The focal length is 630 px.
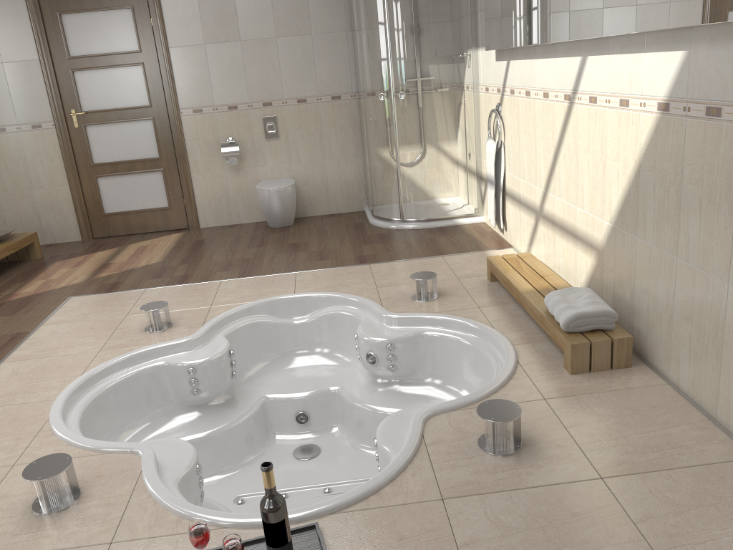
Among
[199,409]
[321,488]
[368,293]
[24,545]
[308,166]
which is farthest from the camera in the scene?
[308,166]

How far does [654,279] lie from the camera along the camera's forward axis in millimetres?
2519

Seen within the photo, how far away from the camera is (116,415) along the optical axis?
3.07 meters

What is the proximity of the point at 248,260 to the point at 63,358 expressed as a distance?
65.9 inches

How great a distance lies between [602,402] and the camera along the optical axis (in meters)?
2.38

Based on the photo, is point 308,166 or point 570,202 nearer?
point 570,202

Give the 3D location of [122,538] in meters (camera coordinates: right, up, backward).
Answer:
(-0.73, -0.79, -1.90)

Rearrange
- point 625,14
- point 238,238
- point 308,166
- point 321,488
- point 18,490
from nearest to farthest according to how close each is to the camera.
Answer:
point 18,490, point 625,14, point 321,488, point 238,238, point 308,166

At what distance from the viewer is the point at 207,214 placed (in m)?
5.82

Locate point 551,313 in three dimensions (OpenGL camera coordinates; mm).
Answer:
(817, -169, -2802)

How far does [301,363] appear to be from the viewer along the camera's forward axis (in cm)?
379

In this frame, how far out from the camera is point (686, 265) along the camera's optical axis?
2.28 metres

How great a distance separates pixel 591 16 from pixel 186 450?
238 cm

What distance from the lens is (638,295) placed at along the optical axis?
8.76ft

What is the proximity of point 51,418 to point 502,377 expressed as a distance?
1.85 meters

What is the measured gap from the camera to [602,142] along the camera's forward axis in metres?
2.84

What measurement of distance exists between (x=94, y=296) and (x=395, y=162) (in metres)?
2.42

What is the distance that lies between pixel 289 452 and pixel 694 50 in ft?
8.51

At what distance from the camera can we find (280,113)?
5600 millimetres

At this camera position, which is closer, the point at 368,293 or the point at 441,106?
the point at 368,293

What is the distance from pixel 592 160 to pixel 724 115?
3.27ft

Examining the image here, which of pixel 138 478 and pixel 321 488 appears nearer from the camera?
pixel 138 478

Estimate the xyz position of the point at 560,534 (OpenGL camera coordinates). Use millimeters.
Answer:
(537, -717, -1754)
